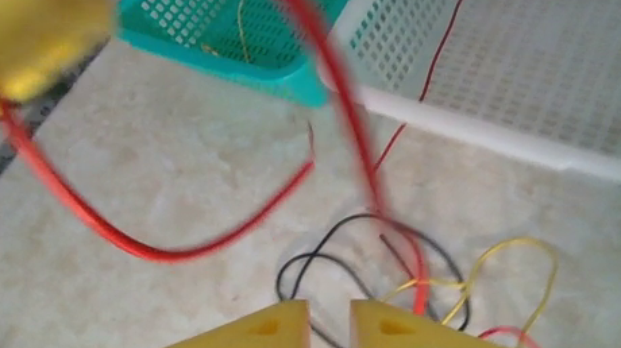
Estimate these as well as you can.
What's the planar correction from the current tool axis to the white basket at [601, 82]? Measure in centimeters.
right: 22.6cm and down: 8.4cm
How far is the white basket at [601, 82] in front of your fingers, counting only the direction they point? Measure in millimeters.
335mm
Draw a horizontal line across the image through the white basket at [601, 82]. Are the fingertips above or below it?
below
